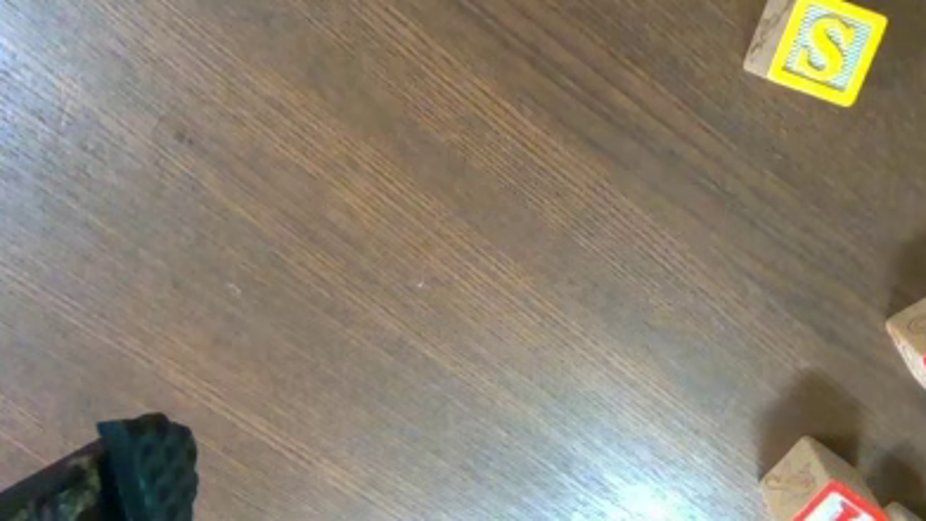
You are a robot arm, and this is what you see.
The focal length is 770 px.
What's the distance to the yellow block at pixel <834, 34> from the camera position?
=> 9.4 in.
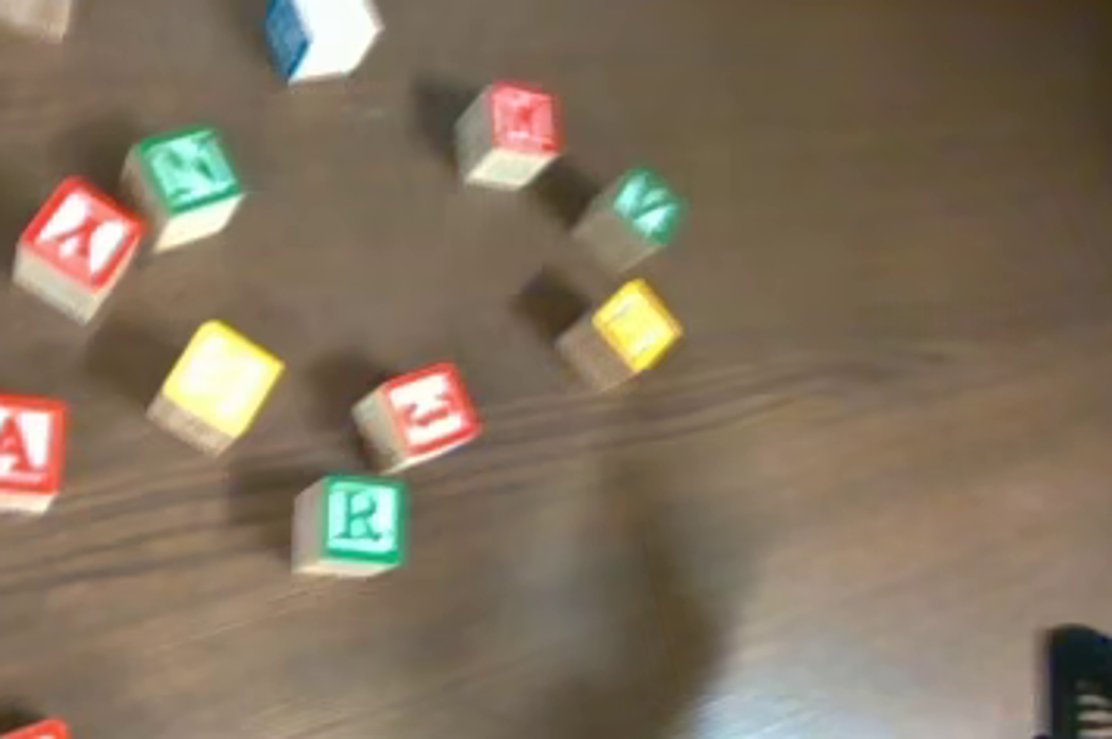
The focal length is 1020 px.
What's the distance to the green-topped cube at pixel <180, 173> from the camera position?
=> 14.1 in.
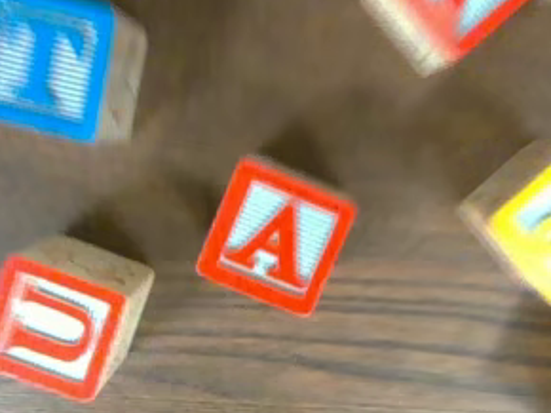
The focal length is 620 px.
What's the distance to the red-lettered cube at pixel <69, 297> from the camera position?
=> 5.8 in.
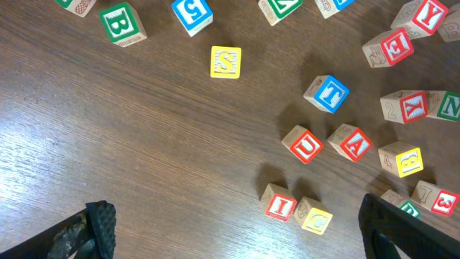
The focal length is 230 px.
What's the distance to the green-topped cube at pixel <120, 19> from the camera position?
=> 8.7 in.
